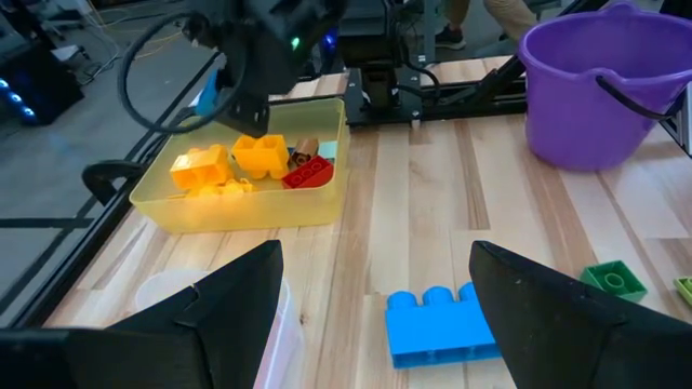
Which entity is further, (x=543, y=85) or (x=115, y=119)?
(x=115, y=119)

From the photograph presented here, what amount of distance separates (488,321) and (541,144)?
38.3 centimetres

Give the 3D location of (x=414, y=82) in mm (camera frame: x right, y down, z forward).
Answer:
(108, -187, 566)

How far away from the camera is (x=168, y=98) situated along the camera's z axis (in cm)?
289.1

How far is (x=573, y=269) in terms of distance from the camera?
1.078 ft

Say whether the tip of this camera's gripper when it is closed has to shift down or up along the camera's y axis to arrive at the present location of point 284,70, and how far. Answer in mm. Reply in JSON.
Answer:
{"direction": "up", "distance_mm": 116}

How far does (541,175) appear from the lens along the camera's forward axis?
419mm

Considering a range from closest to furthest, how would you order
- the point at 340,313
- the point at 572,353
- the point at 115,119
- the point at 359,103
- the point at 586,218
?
the point at 572,353 → the point at 340,313 → the point at 586,218 → the point at 359,103 → the point at 115,119

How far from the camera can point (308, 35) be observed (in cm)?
28.1

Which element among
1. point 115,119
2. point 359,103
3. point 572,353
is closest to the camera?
point 572,353

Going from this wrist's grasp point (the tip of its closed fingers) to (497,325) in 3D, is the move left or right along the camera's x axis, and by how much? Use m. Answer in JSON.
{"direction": "right", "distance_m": 0.029}

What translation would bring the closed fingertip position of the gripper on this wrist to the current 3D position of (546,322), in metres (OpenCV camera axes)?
(0.031, 0.007, -0.038)

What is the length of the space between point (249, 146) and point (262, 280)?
41.2 centimetres

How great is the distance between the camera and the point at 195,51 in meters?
3.600

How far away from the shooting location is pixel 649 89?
0.975 ft

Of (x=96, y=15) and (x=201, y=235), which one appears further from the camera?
(x=96, y=15)

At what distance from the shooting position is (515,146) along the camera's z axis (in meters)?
0.465

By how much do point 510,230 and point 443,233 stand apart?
7.0 centimetres

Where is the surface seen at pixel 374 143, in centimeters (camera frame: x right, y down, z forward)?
(3.9, -8.2, 52.3)

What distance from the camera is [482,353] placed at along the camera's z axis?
0.282 meters

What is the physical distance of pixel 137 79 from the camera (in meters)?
3.325

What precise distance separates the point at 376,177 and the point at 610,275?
0.889 ft

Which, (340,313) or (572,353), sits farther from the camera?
(340,313)

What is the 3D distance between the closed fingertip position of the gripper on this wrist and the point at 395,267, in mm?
264

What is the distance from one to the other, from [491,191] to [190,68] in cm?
352.3

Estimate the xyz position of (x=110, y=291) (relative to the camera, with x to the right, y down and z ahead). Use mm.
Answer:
(-279, 110, 407)

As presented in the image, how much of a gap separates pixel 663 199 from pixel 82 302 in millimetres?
655
